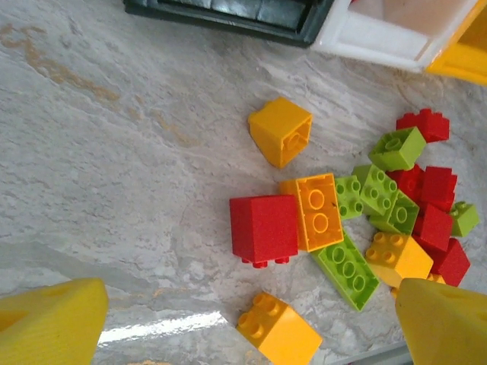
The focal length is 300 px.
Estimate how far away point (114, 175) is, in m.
0.172
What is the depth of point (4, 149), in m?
0.150
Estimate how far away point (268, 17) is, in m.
0.182
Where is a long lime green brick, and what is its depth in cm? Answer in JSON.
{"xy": [398, 150], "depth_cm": 25.0}
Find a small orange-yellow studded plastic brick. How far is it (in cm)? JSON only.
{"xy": [281, 125], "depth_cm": 19.4}
